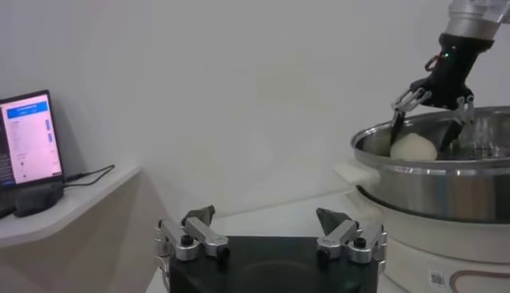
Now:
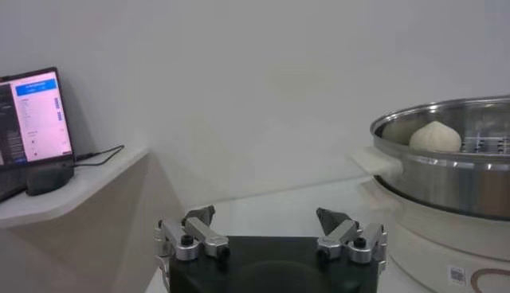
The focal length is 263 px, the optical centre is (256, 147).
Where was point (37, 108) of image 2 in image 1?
[27, 130]
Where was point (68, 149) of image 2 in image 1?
[58, 170]
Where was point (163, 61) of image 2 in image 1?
[154, 83]
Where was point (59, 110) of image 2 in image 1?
[49, 131]
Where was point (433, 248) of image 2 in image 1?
[414, 253]
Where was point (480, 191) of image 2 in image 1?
[449, 196]
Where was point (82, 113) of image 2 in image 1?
[73, 134]
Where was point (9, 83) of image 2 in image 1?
[1, 107]
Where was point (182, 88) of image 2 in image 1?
[172, 108]
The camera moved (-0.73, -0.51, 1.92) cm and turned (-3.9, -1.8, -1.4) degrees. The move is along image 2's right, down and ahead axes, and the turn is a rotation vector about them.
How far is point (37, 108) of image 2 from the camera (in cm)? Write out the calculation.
In image 1: (27, 130)
Lens distortion: small
Without the rotation = (27, 130) rotated by (3.9, 1.8, 1.4) degrees = (40, 107)
Shift in x = 40 - 37 = 3 px, too small to triangulate
Depth ≈ 65.1 cm
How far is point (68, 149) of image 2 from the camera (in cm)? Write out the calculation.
In image 1: (58, 170)
Lens distortion: small
Without the rotation = (58, 170) rotated by (3.9, 1.8, 1.4) degrees = (71, 147)
Shift in x = 71 - 68 = 3 px, too small to triangulate
Depth ≈ 65.7 cm
